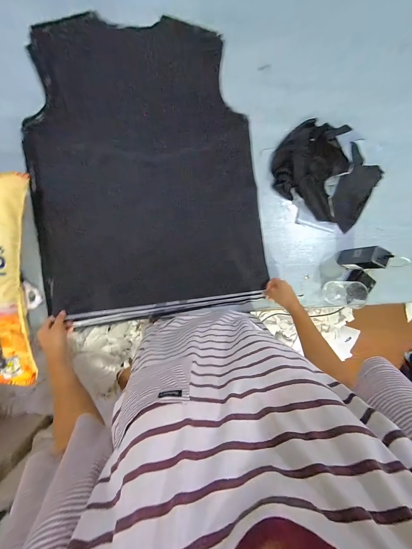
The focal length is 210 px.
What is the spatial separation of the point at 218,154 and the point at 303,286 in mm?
499

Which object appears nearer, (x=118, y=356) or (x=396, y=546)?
(x=396, y=546)

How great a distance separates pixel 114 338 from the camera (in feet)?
3.885

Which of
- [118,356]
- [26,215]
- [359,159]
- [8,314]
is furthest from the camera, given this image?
[118,356]

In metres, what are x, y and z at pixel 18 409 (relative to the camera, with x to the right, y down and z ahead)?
(-1.023, 0.734, 1.164)

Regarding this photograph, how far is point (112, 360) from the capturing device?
1160mm

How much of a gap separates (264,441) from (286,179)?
0.660 meters

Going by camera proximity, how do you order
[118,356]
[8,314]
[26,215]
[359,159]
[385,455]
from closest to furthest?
[385,455]
[8,314]
[26,215]
[359,159]
[118,356]

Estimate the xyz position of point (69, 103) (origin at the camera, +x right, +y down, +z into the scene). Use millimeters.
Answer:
(-363, -457, 570)

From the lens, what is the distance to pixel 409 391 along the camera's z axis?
0.238 metres

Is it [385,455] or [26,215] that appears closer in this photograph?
[385,455]

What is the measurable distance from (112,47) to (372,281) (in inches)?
40.20

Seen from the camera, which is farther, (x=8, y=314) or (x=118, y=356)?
(x=118, y=356)

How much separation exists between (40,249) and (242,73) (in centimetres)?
77.7

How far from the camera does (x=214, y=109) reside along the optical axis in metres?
0.650

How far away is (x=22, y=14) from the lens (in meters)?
0.652

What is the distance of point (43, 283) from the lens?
0.588 metres

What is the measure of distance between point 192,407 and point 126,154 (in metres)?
0.678

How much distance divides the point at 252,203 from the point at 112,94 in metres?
0.498

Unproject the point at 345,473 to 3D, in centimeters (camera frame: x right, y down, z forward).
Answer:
(10.2, 14.6, 15.6)

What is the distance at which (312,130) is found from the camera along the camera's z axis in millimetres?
639

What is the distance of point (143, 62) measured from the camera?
1.984 feet

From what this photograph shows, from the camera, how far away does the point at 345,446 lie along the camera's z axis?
170 mm
